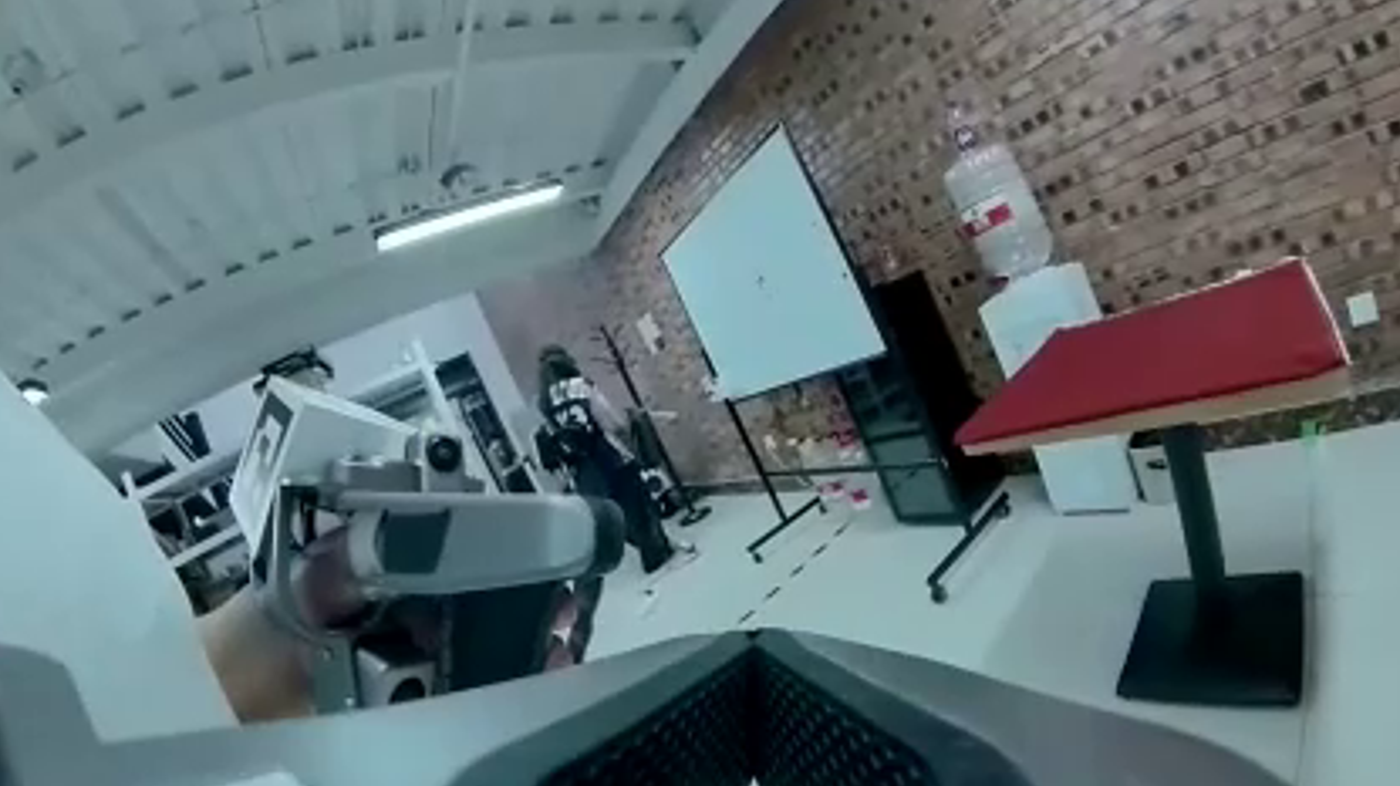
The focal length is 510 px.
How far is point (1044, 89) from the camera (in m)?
1.510
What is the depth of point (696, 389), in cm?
404.4
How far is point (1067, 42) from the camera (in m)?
1.377
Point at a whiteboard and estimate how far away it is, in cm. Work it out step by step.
Pixel: (760, 278)
Endpoints: (723, 186), (805, 375)
Apparent size = sqrt((805 - 723)**2 + (375 - 186)**2) = 206 px
True size ~ 86.5 cm
Distance = focal length * true size / apparent size = 510 * 86.5 / 206 = 214.2 cm
